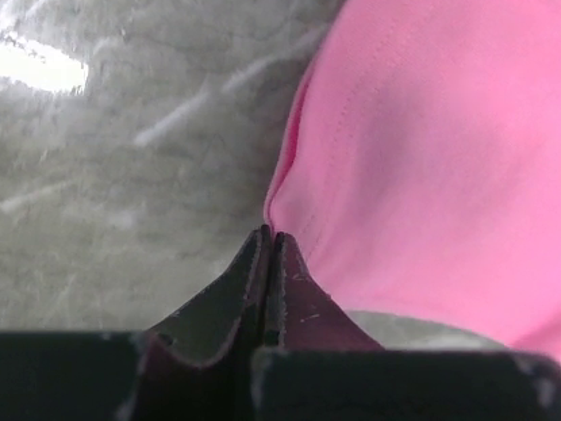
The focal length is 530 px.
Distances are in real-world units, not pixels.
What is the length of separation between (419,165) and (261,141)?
0.052m

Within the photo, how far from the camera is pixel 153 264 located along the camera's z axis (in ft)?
0.571

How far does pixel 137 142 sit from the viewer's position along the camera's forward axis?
15.0 centimetres

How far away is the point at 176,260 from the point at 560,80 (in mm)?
136

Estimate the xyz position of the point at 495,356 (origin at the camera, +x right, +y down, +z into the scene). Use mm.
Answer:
(14, 9, 33)

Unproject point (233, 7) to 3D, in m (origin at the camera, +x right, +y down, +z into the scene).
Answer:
(-0.012, -0.052, 0.134)

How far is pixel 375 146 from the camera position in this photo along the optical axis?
0.532 ft

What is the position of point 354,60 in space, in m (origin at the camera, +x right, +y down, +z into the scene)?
(0.021, -0.043, 0.147)

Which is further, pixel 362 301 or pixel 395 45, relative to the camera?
pixel 362 301

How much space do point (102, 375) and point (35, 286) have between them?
0.152 metres

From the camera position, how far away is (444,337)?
22.3cm

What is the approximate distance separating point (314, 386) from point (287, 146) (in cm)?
12.8

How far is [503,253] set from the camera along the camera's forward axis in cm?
19.8

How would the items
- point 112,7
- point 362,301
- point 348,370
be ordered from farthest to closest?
point 362,301
point 112,7
point 348,370

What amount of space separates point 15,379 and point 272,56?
12.3cm

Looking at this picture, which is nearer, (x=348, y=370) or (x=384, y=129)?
(x=348, y=370)

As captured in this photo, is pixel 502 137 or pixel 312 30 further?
pixel 502 137

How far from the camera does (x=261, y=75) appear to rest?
0.478 feet

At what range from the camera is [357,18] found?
5.55 inches

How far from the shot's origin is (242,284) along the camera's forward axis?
0.103 meters

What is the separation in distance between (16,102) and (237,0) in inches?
2.48

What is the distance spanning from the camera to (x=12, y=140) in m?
0.143

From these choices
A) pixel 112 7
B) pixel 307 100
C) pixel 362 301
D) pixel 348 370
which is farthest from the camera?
pixel 362 301
